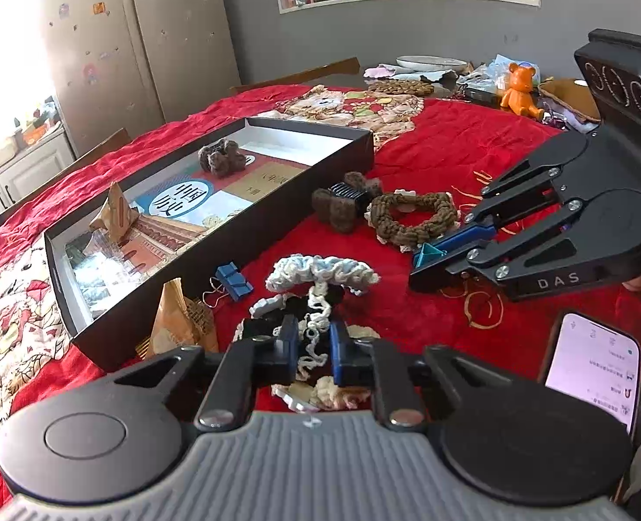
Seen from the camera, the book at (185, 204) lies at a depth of 12.8 in.
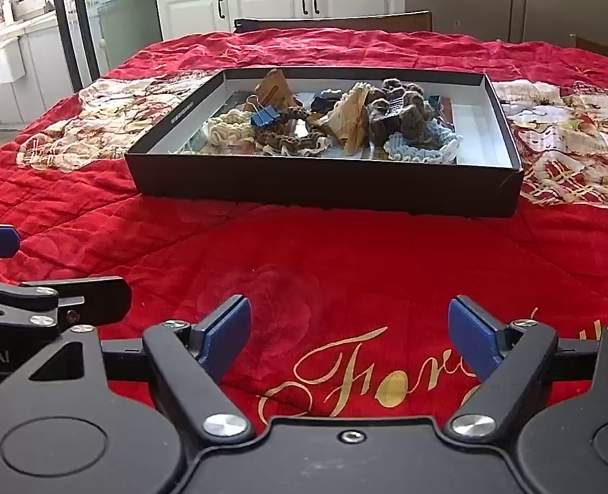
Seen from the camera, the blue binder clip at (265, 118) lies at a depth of 15.5 in.
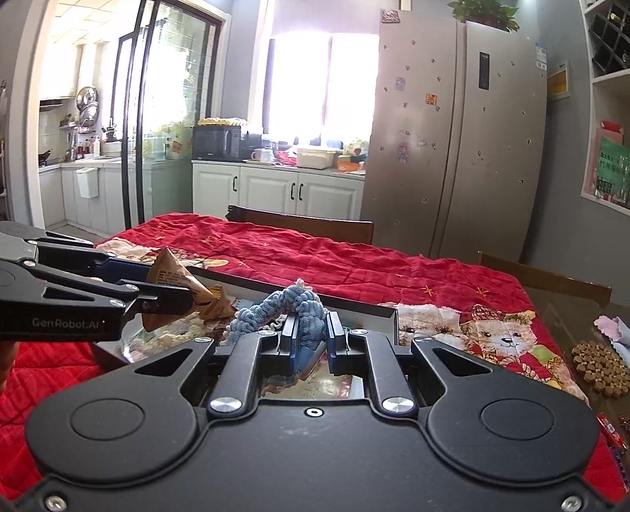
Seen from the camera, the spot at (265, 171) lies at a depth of 77.7 in.
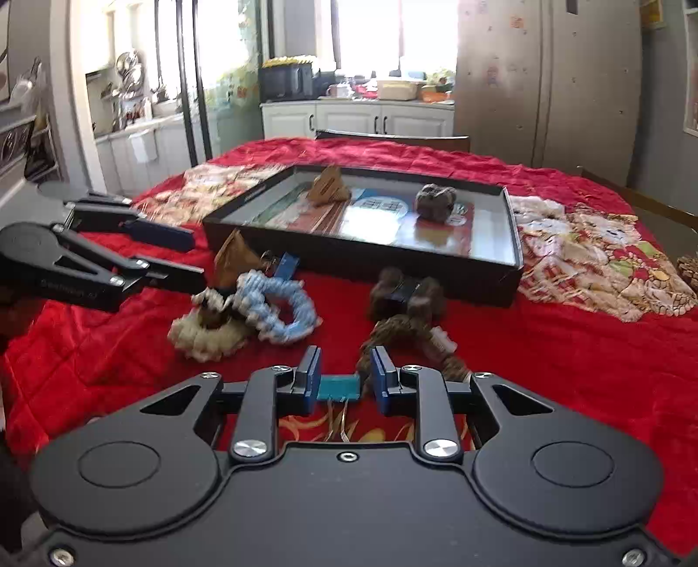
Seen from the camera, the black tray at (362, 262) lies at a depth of 11.1 in.
